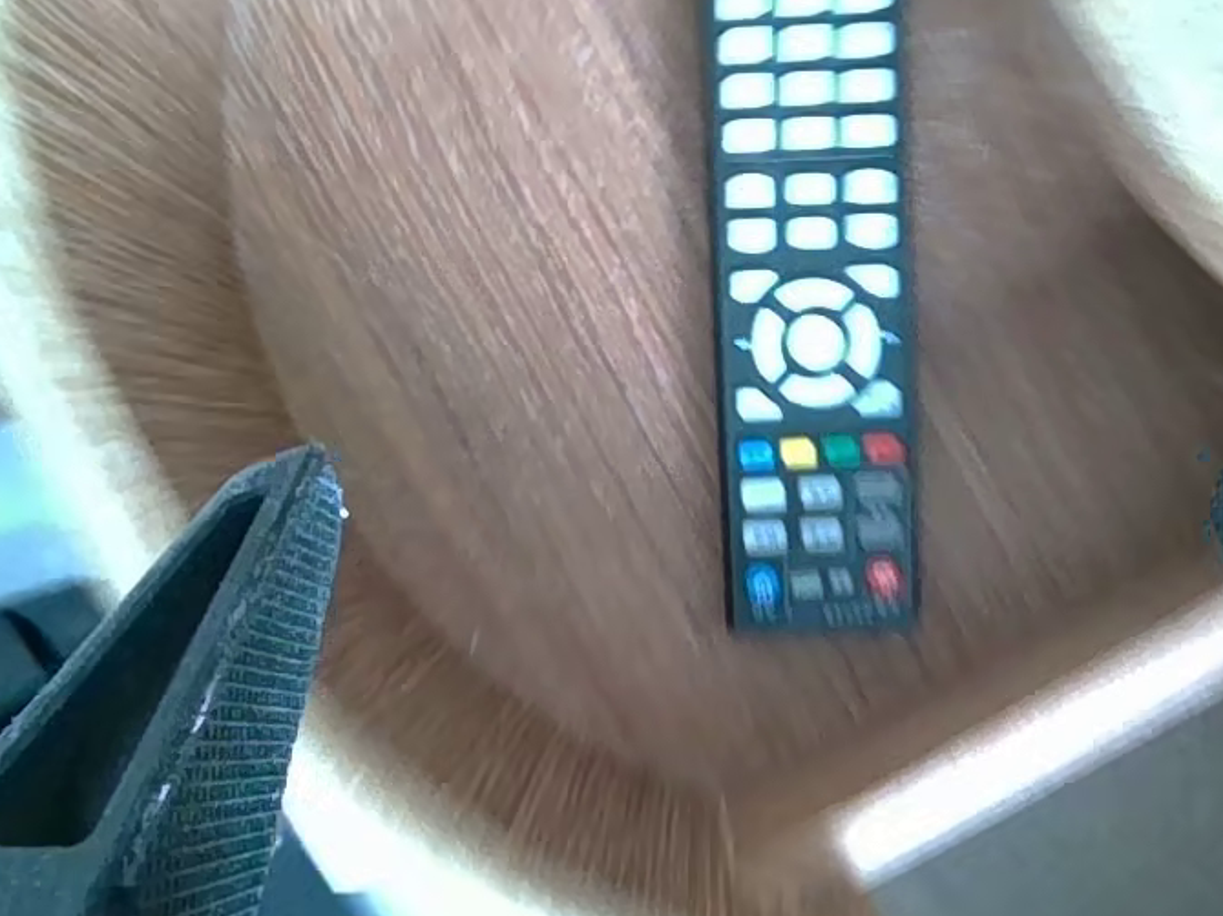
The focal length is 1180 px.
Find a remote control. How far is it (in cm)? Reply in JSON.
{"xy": [802, 17], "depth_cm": 30.7}
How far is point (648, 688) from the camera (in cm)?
32.0
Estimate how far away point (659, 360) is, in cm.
31.5
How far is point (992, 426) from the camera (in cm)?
31.4
